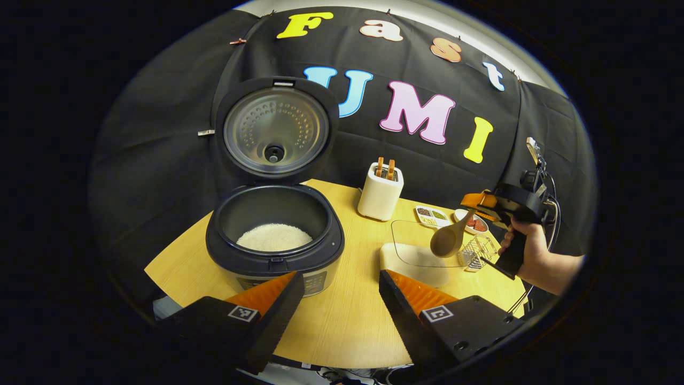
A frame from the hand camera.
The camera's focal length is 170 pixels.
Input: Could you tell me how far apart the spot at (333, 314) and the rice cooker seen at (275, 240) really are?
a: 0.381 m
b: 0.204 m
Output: b
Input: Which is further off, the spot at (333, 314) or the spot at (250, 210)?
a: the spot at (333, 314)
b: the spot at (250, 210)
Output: b
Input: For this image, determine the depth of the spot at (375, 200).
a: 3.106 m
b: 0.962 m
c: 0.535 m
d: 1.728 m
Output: c
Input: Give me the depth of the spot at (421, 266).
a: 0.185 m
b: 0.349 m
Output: b
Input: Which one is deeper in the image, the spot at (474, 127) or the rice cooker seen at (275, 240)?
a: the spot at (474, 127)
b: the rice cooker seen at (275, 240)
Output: a
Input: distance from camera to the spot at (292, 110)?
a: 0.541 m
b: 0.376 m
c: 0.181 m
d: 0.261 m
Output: d
